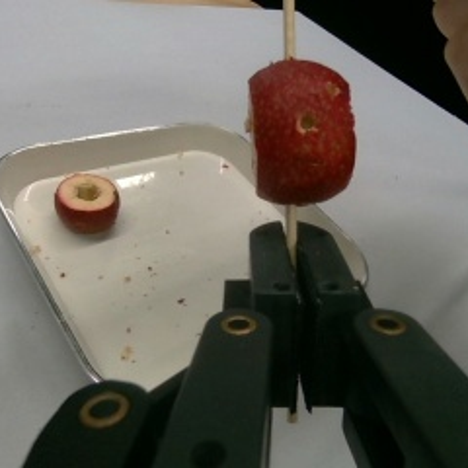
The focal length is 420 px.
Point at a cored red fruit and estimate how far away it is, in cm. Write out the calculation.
Position in the image: (301, 131)
Edge pixels: (295, 62), (308, 202)
Size in pixels = sqrt((308 - 295)^2 + (202 - 62)^2) = 141 px
Physical size ≈ 2.8 cm
Depth = focal length * physical size / size in pixels = 420 * 2.8 / 141 = 8.3 cm
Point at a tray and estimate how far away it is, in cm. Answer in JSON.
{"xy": [26, 164], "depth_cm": 21.0}
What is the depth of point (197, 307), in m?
0.191
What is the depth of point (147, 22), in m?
0.417
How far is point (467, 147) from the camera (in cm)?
42.5
